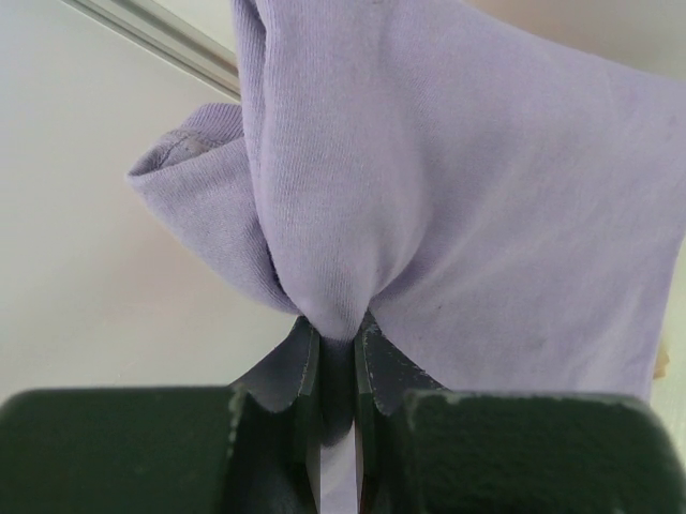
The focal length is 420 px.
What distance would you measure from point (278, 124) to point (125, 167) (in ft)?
1.09

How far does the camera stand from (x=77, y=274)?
0.37 meters

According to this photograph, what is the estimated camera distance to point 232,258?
4.56 inches

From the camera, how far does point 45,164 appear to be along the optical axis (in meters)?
0.34

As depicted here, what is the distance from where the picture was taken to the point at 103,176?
370 mm

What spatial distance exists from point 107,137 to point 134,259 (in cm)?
11.1

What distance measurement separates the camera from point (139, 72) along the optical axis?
0.37m

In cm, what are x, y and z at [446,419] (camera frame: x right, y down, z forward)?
(0.8, 1.2, 3.3)

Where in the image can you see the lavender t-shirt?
(462, 194)

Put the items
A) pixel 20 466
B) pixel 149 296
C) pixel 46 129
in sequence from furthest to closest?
1. pixel 149 296
2. pixel 46 129
3. pixel 20 466

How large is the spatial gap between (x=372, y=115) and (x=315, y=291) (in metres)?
0.05

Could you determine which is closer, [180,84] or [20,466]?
[20,466]

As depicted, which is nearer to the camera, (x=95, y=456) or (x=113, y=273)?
(x=95, y=456)

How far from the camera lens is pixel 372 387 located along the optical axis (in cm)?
7.7

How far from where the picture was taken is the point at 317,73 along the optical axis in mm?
102

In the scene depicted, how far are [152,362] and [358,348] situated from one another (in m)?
0.39

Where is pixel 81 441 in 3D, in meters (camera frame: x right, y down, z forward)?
(-0.020, 0.014, 0.033)

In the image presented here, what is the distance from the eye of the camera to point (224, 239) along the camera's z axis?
0.12 m
